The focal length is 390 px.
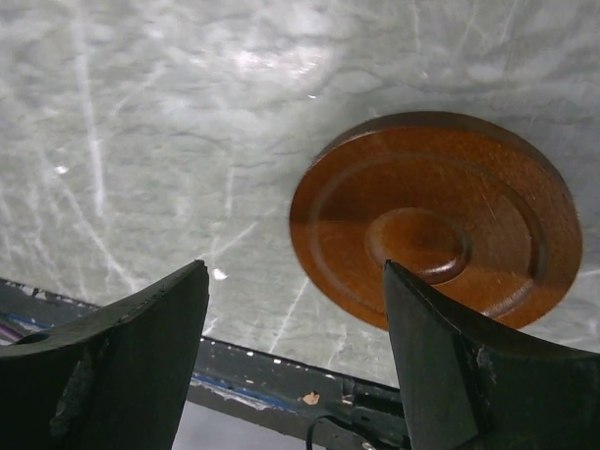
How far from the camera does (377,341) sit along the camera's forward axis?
0.215 metres

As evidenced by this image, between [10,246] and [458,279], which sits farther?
[10,246]

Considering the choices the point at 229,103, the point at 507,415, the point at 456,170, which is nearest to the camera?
the point at 507,415

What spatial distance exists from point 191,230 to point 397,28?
14.5 centimetres

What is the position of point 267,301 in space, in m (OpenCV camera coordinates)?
(-0.019, 0.045, 0.228)

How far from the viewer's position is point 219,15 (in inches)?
5.16

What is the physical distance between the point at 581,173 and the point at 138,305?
0.139 metres

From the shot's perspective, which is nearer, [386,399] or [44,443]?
[44,443]

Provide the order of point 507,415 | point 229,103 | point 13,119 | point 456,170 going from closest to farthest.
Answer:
point 507,415 → point 456,170 → point 229,103 → point 13,119

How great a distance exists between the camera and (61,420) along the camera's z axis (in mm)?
65

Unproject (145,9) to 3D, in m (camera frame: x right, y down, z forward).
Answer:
(-0.056, -0.078, 0.139)

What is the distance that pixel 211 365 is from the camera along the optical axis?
1.011ft

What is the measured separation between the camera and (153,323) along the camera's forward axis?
9.8 centimetres

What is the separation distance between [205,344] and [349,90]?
227 mm

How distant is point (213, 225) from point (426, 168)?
11.6 cm

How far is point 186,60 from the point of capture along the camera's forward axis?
0.481ft

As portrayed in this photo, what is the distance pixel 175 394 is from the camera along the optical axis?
11.3 cm

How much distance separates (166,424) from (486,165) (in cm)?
12.2

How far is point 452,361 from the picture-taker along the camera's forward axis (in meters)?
0.074

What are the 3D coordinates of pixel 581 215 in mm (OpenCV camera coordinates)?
(97, -3, 130)

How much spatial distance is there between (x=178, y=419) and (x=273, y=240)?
0.095 m

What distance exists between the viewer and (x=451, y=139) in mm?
119

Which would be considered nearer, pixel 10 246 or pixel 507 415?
pixel 507 415
